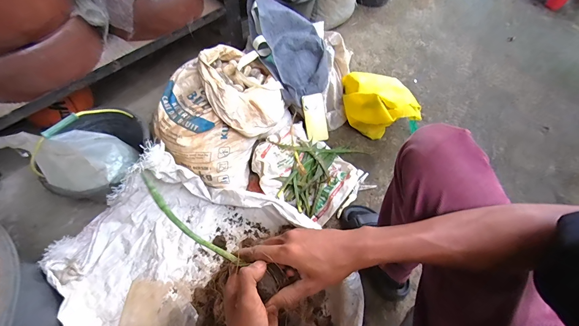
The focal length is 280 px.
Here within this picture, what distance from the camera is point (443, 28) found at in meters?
1.335

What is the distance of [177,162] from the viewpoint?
81.3cm

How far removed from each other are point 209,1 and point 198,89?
12.72 inches

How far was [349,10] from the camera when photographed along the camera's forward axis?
1.270 meters

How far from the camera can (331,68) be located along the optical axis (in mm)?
1042

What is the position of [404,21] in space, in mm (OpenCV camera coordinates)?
(549, -673, 1347)

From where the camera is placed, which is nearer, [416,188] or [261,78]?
[416,188]

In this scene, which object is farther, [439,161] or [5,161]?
[5,161]

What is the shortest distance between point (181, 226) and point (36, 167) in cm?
54.2

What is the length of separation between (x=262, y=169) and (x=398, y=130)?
1.733 feet

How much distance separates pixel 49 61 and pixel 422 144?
0.814 metres

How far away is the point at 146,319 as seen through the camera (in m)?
0.666

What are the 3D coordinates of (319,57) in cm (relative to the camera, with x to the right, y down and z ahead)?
(10.4, -36.9, 98.6)

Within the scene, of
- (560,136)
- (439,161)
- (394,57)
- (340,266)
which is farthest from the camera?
(394,57)

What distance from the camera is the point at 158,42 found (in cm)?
80.0

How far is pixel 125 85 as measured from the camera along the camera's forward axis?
3.538ft

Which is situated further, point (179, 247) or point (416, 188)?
point (179, 247)

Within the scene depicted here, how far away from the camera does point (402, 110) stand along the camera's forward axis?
84.6cm

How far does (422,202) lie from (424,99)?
88.5 cm

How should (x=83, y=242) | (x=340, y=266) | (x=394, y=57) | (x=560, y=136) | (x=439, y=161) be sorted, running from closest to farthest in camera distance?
1. (x=340, y=266)
2. (x=439, y=161)
3. (x=83, y=242)
4. (x=560, y=136)
5. (x=394, y=57)

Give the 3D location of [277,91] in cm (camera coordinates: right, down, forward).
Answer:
(-3.6, -22.3, 88.6)

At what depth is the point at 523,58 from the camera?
3.773ft

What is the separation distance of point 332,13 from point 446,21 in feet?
1.890
